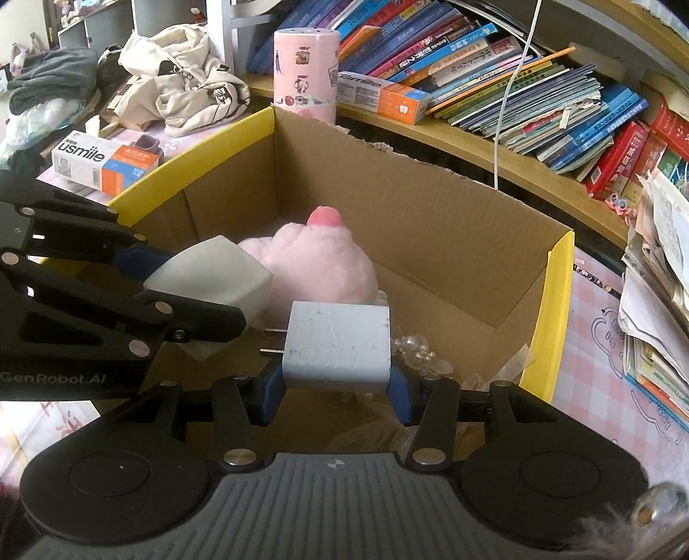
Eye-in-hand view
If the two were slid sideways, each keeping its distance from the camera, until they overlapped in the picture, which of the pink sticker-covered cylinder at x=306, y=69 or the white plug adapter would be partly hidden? The pink sticker-covered cylinder.
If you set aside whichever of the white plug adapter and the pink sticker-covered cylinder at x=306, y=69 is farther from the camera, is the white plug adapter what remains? Yes.
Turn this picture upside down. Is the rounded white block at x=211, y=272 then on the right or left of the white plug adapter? Right.
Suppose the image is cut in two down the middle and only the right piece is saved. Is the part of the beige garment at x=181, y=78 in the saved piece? No.
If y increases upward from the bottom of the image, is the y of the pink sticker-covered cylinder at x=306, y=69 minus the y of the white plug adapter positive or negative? Positive.
